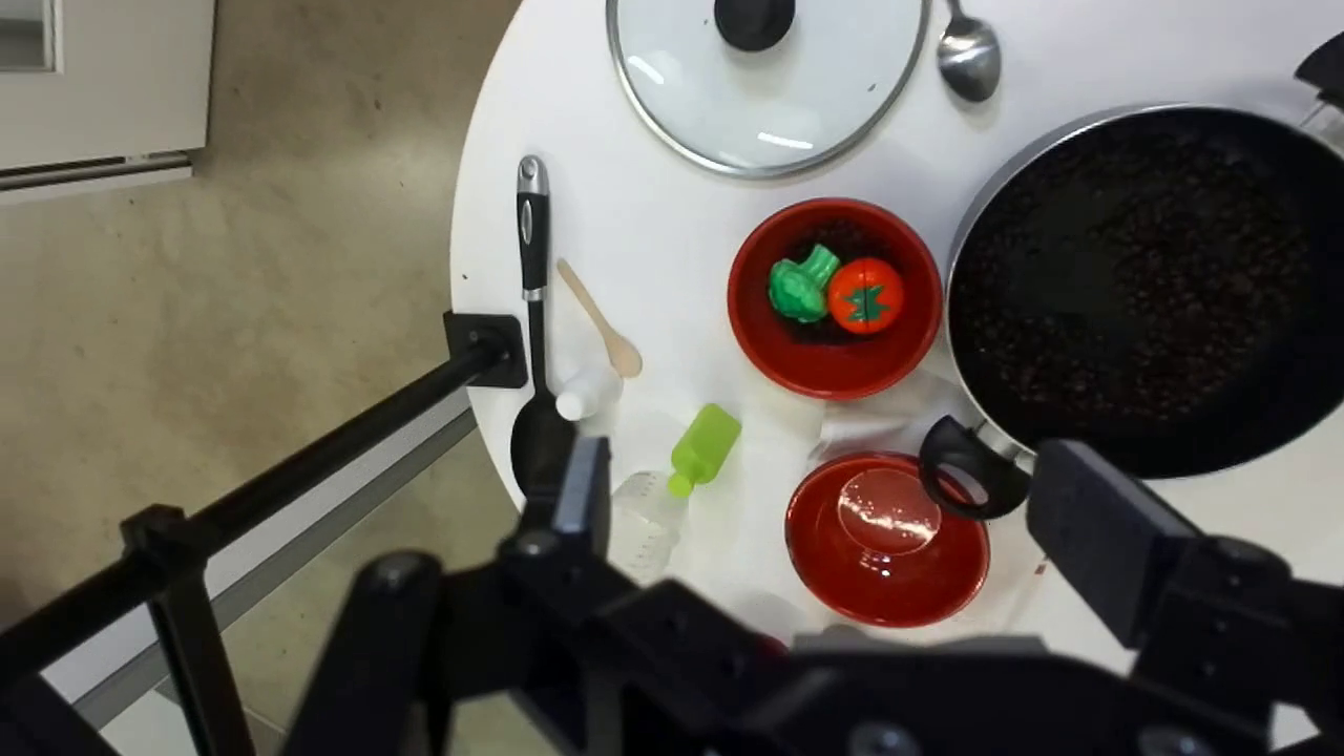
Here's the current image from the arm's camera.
In the real world, how wide is the orange bowl at (840, 376)? In millimetres, please. Return JSON.
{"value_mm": 166}
I want to know how far the orange bowl at (840, 376) is from the camera. In millimetres, please. Return JSON.
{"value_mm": 633}
Where along the depth axis is the green broccoli at (800, 288), counting from the camera? In millimetres, please. Return JSON.
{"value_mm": 611}
What distance separates the orange bowl at (840, 376) from the red tomato at (865, 294)? In millimetres, please. Return JSON.
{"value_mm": 78}
